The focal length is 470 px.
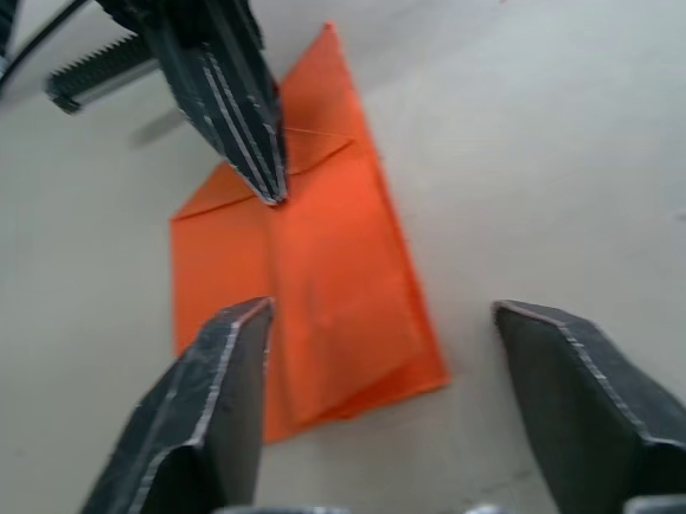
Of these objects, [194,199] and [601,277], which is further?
[194,199]

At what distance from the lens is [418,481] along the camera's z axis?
9.9 cm

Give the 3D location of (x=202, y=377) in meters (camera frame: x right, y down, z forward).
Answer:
(-0.021, 0.018, 0.068)

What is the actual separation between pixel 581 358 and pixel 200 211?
0.13 meters

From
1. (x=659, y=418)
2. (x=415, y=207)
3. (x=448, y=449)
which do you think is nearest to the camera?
(x=659, y=418)

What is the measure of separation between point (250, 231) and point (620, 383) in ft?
0.36

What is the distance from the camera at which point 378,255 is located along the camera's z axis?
4.79 inches

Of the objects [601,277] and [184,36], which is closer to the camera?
[601,277]

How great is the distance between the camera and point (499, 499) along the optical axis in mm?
92

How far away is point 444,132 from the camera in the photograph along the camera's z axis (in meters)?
0.14

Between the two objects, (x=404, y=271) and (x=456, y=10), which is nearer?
(x=404, y=271)

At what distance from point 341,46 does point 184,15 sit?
5.7 centimetres

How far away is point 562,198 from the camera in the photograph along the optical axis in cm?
11.7

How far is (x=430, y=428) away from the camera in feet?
0.34

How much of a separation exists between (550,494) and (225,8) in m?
0.15

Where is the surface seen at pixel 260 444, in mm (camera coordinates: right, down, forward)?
(-16, 36, 89)

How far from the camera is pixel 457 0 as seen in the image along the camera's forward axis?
167mm

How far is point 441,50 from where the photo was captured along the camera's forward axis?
0.518 feet

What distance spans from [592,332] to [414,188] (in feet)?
0.23

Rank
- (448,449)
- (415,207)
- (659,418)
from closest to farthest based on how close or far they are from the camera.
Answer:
(659,418) < (448,449) < (415,207)

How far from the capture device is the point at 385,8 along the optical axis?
6.99 inches

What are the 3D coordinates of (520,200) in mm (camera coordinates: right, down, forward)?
(47, -15, 121)

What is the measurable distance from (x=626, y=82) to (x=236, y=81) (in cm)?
11.2
